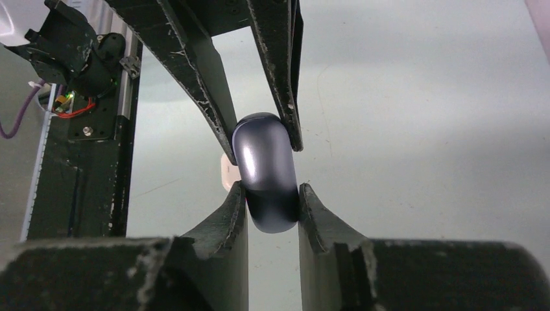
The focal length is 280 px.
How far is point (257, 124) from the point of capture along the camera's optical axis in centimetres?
12.6

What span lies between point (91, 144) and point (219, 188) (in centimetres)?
21.9

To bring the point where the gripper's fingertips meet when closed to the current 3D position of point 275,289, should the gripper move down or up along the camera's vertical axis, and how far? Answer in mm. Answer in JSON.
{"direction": "down", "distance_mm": 164}

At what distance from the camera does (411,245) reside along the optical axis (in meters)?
0.034

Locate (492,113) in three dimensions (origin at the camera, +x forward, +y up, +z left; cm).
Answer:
(44.6, 7.0, -34.8)

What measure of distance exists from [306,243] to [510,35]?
2.000ft

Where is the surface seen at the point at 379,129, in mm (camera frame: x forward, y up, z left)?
(442, 44, -162)

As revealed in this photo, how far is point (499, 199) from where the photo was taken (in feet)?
1.335

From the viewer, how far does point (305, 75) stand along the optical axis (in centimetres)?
47.1

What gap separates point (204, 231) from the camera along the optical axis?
0.082 m

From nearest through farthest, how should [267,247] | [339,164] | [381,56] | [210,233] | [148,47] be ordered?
[210,233], [148,47], [267,247], [339,164], [381,56]

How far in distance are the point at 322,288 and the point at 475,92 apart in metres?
0.521

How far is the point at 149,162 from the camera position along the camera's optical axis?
43.1 centimetres

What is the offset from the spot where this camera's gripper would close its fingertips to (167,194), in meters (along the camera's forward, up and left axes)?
(0.268, -0.039, 0.164)

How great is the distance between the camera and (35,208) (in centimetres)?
40.8

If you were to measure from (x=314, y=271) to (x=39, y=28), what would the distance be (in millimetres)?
422

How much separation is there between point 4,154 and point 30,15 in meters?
0.246

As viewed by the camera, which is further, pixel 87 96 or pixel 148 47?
pixel 87 96

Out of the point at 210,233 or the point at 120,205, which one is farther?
the point at 120,205

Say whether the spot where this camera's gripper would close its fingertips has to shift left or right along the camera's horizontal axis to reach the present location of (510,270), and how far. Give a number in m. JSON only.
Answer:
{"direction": "right", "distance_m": 0.028}

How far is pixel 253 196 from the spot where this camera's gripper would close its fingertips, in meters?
0.021

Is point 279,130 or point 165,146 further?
point 165,146

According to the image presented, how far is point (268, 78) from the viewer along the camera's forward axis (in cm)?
12.5

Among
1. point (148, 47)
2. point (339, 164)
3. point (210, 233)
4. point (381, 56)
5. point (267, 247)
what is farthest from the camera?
point (381, 56)

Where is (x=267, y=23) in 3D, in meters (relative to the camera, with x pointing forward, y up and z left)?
(0.110, 0.053, 0.004)

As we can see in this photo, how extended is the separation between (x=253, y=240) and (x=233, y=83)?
0.843 ft

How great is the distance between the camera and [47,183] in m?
0.419
